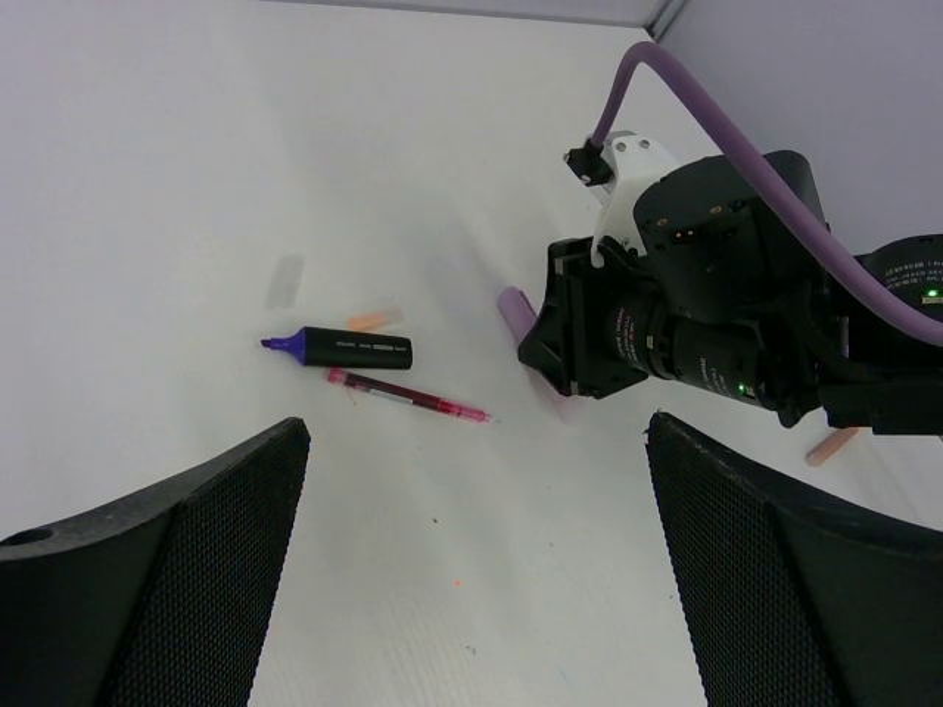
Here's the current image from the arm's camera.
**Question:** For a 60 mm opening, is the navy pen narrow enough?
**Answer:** yes

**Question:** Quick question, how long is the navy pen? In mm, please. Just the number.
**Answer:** 99

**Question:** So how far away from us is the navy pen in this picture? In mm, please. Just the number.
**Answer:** 385

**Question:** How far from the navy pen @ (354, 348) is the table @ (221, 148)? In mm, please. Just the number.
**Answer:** 198

